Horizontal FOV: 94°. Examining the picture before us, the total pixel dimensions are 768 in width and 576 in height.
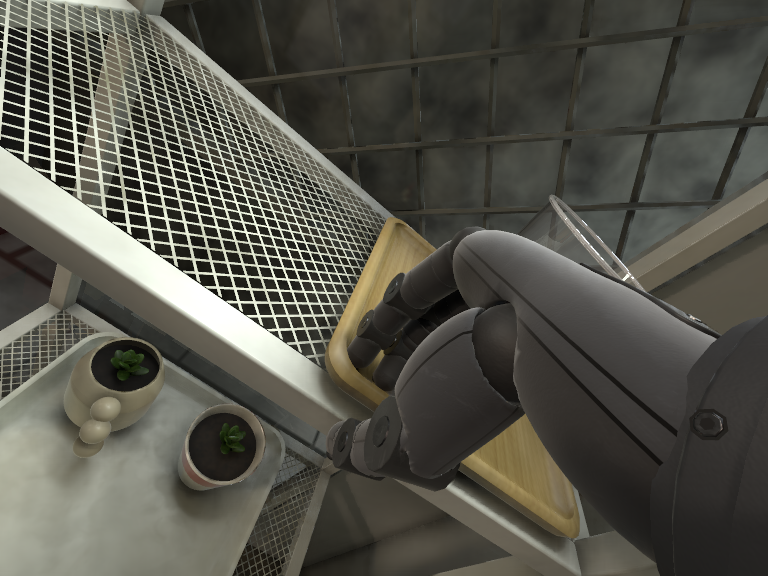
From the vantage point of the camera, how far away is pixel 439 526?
2.291 feet

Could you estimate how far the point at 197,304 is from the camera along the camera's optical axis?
0.164m

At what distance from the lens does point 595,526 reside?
1.584ft

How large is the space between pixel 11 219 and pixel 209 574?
49.3cm

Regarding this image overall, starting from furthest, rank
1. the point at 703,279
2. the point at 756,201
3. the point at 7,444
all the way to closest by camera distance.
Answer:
the point at 7,444
the point at 703,279
the point at 756,201

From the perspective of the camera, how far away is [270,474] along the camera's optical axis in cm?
55.1

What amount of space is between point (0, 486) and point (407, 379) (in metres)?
0.539

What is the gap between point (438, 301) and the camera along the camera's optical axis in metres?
0.175

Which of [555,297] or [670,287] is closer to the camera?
[555,297]

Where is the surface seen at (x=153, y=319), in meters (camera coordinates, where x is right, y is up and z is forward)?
(-0.105, -0.014, 0.162)

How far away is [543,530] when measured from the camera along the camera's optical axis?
0.727 feet

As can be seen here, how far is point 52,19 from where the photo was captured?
0.236 meters

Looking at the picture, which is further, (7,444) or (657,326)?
(7,444)

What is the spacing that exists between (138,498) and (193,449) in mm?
88

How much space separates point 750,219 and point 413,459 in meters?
0.363

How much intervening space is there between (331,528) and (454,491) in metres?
0.785

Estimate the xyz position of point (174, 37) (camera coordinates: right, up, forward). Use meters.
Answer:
(-0.176, 0.211, 0.301)

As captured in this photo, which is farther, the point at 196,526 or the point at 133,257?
the point at 196,526

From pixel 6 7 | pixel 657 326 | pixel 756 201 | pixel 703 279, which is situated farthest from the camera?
pixel 703 279

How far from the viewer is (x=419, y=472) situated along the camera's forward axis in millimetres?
100

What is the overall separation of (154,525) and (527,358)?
55.9 centimetres

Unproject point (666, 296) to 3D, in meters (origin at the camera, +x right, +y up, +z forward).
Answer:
(0.295, -0.009, 0.373)

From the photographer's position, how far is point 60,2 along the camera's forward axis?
234 millimetres
